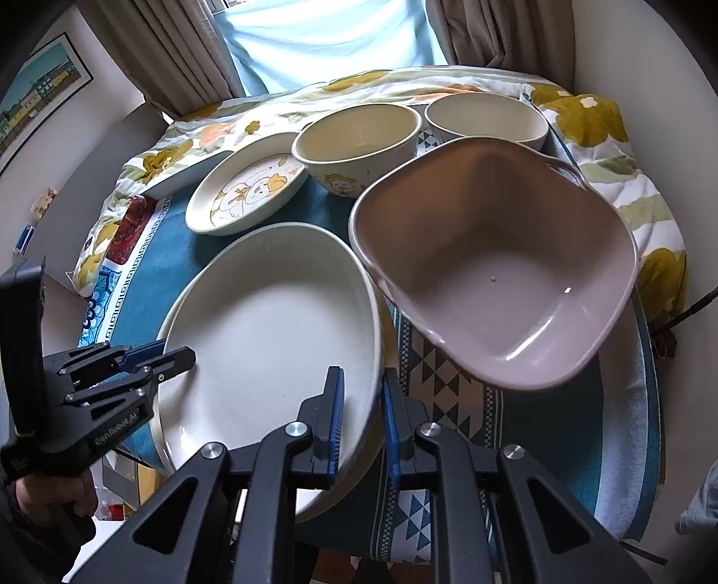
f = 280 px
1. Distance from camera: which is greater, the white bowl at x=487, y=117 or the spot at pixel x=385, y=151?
The white bowl at x=487, y=117.
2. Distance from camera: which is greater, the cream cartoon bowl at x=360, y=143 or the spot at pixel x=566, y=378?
The cream cartoon bowl at x=360, y=143.
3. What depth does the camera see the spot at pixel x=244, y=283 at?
Roughly 16.8 centimeters.
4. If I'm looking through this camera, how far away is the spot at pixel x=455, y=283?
Roughly 17.8 centimeters.
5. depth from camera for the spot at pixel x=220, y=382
Roughly 14.5 centimeters.
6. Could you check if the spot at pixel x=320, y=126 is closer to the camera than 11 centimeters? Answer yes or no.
No.
